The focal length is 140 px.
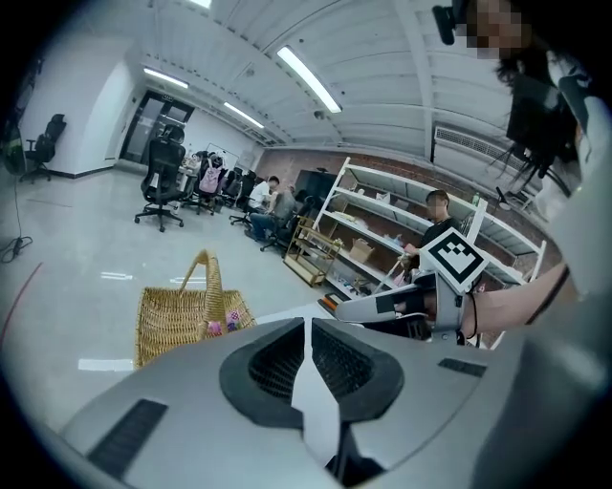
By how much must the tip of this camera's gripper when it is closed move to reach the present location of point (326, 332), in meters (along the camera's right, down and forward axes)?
(0.003, -0.001, -0.029)

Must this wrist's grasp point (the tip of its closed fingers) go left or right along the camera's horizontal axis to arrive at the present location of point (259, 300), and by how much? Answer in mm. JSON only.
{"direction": "left", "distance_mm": 458}

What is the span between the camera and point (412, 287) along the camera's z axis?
13.6 cm

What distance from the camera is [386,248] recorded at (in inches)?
85.13

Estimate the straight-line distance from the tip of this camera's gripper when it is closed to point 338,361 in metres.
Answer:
0.04

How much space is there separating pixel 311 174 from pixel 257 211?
4.332ft

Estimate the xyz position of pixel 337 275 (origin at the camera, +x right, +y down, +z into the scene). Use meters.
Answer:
(0.450, 0.438, 2.212)

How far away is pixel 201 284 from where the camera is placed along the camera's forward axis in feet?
3.42

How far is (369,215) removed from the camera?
237.9cm

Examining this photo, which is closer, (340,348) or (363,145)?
(340,348)

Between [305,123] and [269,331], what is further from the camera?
[305,123]

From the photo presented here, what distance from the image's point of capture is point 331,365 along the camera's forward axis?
0.252 feet

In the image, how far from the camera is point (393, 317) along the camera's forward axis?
0.445 ft

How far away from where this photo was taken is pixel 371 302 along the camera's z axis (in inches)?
6.12

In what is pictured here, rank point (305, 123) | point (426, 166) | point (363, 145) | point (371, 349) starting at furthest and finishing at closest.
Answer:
point (305, 123) > point (363, 145) > point (426, 166) > point (371, 349)

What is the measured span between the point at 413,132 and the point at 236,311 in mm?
3035

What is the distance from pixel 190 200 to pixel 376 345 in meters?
3.54

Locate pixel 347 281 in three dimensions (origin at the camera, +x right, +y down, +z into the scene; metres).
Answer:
(0.610, 0.525, 2.171)

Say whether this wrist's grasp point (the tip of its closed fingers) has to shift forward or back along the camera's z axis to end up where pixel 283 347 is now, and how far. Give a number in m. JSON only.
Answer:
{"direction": "back", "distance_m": 0.034}

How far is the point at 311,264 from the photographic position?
222.6cm

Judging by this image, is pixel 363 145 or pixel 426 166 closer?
pixel 426 166

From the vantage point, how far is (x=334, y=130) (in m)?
2.60

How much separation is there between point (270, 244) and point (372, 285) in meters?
1.80

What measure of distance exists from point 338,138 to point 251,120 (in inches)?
88.53

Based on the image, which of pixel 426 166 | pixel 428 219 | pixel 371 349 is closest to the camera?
pixel 371 349

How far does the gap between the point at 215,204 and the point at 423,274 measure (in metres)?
3.71

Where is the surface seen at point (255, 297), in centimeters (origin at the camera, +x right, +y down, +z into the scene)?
(-49.1, 46.8, 126.7)
